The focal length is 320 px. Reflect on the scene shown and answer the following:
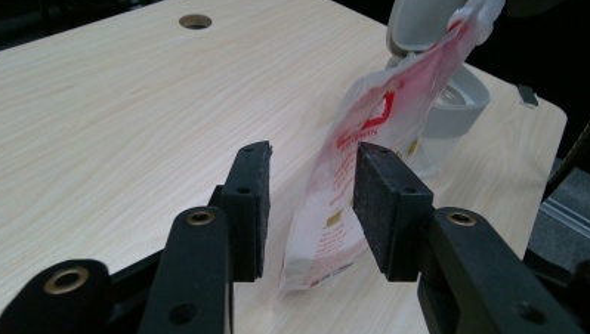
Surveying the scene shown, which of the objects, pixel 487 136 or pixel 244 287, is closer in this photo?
pixel 244 287

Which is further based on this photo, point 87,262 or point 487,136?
point 487,136

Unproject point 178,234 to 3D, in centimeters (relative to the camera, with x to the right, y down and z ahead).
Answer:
(-2.5, 1.4, 6.8)

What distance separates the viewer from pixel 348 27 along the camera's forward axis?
0.545m

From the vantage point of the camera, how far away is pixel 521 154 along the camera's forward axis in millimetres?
395

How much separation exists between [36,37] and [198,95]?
150.1cm

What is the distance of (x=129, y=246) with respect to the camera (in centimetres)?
25.7

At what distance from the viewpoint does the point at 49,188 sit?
0.917ft

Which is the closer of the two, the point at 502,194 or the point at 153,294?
the point at 153,294

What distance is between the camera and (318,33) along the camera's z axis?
52.0 cm

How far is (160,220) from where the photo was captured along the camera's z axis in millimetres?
275

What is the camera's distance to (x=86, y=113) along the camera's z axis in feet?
1.123

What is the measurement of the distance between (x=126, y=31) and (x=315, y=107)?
0.963 feet

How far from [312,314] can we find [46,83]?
38.1cm

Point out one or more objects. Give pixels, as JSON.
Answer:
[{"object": "white lidded container", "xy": [445, 104]}]

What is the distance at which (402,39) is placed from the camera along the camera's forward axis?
30.3 centimetres

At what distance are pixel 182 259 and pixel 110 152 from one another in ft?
0.985

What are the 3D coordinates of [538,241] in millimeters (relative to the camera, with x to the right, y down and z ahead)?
(836, 256, 1095)
